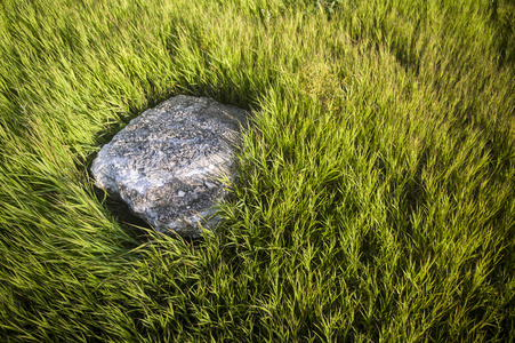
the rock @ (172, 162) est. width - 0.73 metres
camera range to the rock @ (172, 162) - 1.62 metres
